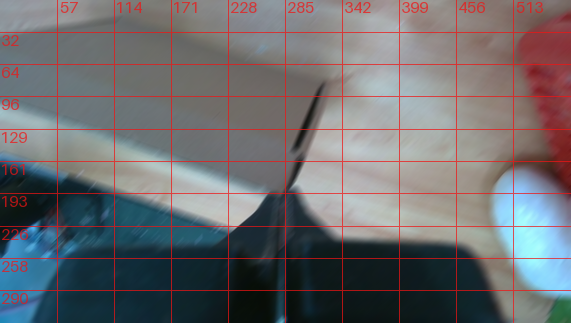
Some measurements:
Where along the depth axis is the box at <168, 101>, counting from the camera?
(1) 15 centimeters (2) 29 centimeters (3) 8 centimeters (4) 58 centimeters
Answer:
(1)
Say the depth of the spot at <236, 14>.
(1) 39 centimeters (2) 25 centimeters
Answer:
(2)
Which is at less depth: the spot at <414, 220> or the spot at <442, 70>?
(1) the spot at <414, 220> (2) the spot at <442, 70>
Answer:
(2)
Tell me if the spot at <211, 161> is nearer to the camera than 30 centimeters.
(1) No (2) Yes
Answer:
(2)
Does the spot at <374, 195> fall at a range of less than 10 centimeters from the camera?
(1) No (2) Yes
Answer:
(1)
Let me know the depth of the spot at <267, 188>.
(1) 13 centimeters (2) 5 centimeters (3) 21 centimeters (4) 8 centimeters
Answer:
(1)
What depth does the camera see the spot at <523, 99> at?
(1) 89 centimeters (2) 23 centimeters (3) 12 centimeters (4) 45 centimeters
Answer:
(2)
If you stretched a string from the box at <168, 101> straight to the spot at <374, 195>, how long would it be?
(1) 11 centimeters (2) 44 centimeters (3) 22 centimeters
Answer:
(3)
